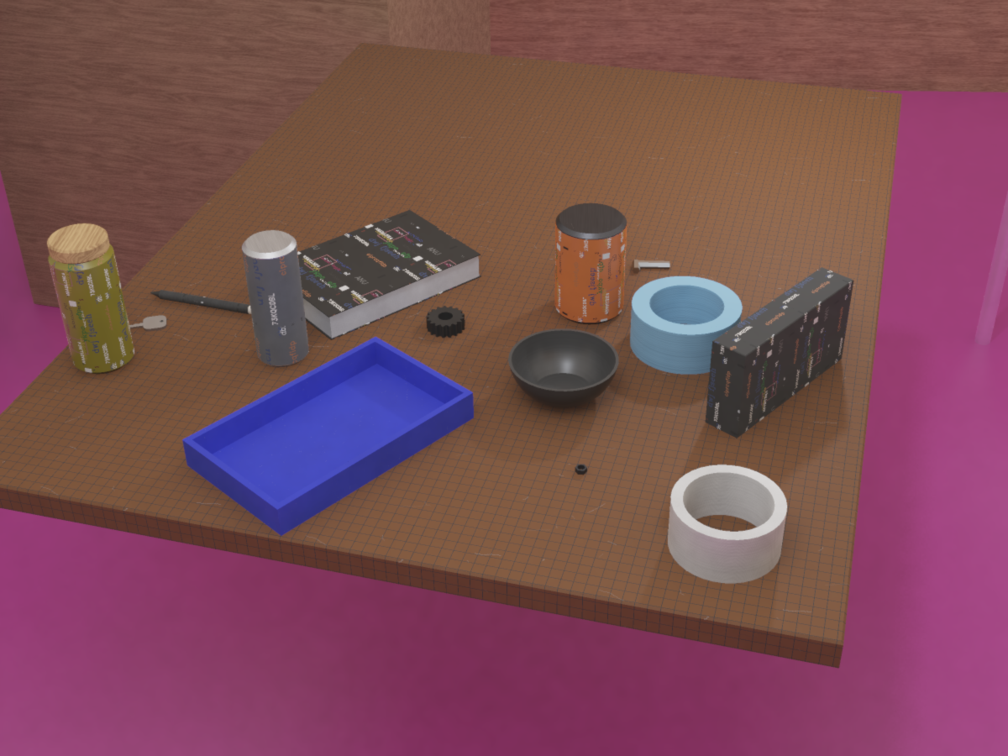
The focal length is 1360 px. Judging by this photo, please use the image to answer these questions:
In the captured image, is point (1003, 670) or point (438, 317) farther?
point (1003, 670)

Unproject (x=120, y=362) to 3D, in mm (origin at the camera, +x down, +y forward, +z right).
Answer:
(-16, 1378, -389)

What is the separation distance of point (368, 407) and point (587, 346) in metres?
0.23

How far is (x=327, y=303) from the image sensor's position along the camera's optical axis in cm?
142.9

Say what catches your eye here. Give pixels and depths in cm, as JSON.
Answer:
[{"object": "gear", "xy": [445, 322], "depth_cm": 142.4}, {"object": "tray", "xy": [328, 433], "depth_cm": 128.9}]

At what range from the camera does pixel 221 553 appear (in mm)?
2094

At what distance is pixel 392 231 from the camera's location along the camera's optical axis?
1554 mm

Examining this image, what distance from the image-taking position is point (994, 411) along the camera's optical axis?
236.4 cm

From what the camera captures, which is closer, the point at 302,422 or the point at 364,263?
the point at 302,422

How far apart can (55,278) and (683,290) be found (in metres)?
0.63

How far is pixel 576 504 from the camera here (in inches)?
47.43

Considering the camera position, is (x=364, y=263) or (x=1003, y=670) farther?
(x=1003, y=670)

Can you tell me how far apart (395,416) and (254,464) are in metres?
0.14

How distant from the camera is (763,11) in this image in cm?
338.6

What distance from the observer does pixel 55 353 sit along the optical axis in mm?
2554

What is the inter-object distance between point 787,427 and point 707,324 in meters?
0.13

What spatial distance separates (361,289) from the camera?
145.2 centimetres

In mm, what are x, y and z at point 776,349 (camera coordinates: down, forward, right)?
(-27, 1264, 254)
